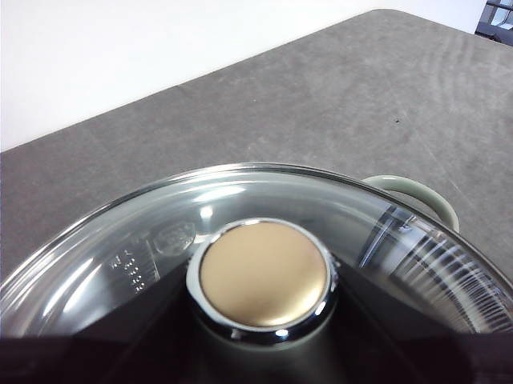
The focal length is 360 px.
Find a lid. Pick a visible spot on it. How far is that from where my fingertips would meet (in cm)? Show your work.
Where the fingertips would meet: at (262, 265), depth ≈ 13.3 cm
Lid: at (332, 219), depth ≈ 17.4 cm
Forward = object depth - fingertip depth = 17.4 - 13.3 = 4.1 cm
Right of the fingertips ≈ 3.4 cm
Down from the fingertips ≈ -1.4 cm
Distance = √(forward² + right² + down²) = √(4.1² + 3.4² + (-1.4)²) = 5.5 cm
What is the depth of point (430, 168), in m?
0.45
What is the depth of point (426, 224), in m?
0.16
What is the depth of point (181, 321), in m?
0.10
